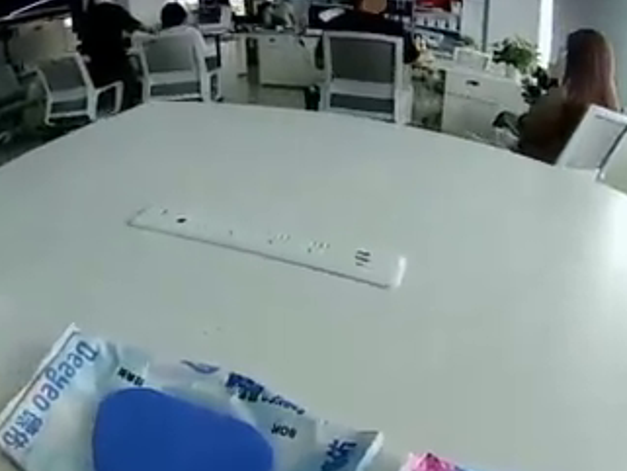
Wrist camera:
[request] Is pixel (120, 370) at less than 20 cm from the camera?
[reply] No
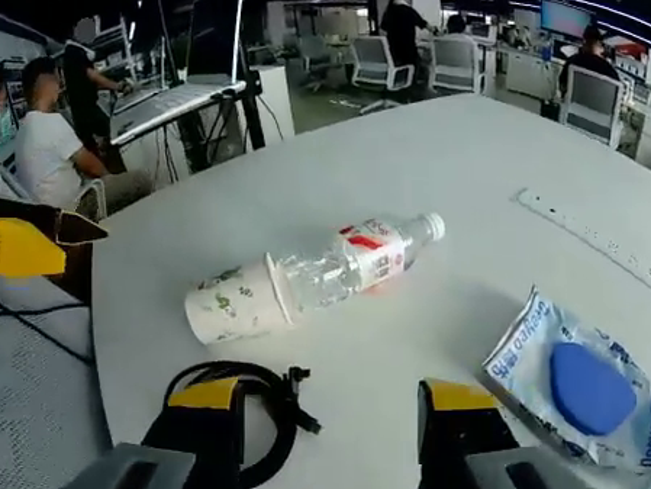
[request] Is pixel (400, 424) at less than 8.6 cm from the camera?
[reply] No
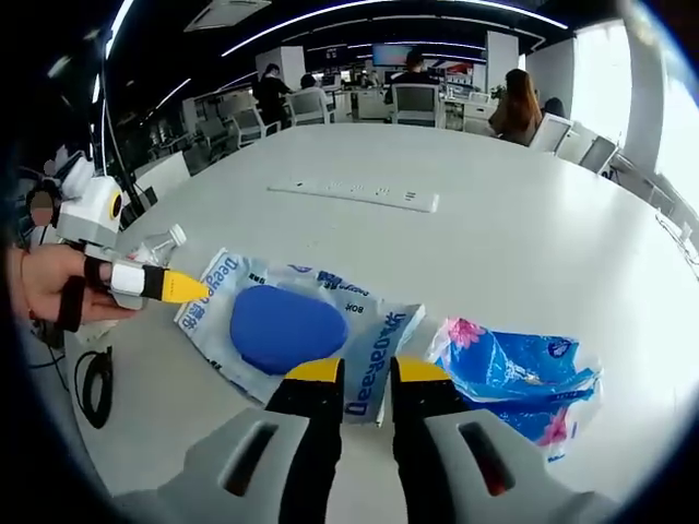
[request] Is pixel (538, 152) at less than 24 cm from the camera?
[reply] No
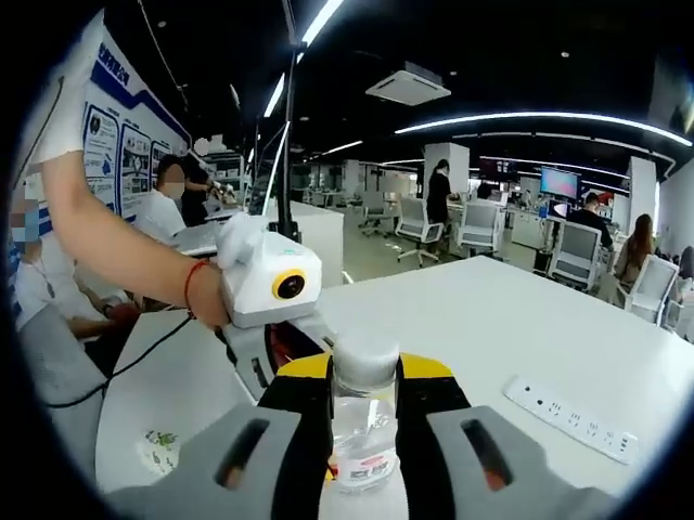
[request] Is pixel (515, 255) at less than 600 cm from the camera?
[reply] Yes
